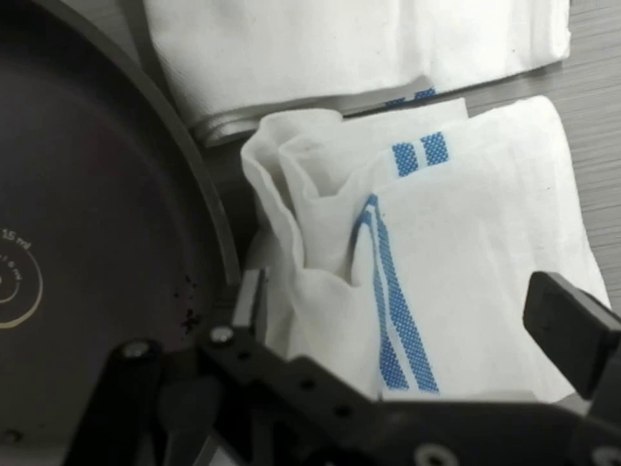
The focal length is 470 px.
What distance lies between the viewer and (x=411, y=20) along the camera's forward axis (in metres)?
0.21

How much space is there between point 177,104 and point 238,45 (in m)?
0.04

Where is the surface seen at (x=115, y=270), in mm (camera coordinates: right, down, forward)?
(-113, 22, 274)

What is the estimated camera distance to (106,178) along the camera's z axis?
26.2 centimetres

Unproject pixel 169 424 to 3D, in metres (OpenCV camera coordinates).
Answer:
(-0.032, 0.043, 0.107)

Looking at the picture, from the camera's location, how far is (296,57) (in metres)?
0.22

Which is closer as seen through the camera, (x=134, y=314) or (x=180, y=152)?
(x=180, y=152)

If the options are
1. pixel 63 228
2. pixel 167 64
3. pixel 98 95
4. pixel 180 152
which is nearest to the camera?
pixel 180 152

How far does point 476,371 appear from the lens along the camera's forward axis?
0.25 m

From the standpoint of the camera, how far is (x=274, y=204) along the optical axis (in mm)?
205

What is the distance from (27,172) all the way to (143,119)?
86mm

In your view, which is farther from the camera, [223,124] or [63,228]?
[63,228]

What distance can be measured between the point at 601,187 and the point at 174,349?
247 mm

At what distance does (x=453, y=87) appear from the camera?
23.0 centimetres

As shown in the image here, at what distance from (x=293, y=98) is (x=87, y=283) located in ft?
0.54

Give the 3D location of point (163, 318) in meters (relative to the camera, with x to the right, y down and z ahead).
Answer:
(-0.086, 0.050, 0.277)

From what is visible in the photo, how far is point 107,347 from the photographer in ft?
0.93

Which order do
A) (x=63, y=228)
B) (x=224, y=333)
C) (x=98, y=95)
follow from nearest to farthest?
1. (x=224, y=333)
2. (x=98, y=95)
3. (x=63, y=228)

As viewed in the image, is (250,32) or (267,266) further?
(267,266)

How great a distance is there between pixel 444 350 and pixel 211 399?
0.554 feet

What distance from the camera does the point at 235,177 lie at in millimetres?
257

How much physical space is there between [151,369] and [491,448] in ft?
0.22

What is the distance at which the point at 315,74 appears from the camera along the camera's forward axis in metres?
0.22
